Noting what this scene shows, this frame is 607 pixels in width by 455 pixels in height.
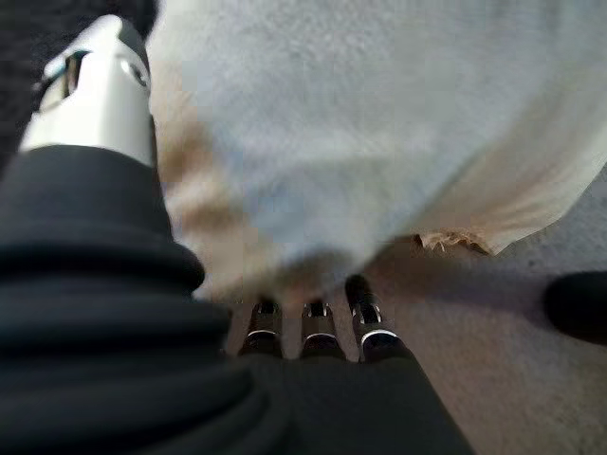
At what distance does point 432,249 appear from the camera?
0.983ft

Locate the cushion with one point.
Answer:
[379,122]

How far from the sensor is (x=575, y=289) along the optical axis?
0.242m

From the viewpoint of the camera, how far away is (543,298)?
0.844 ft
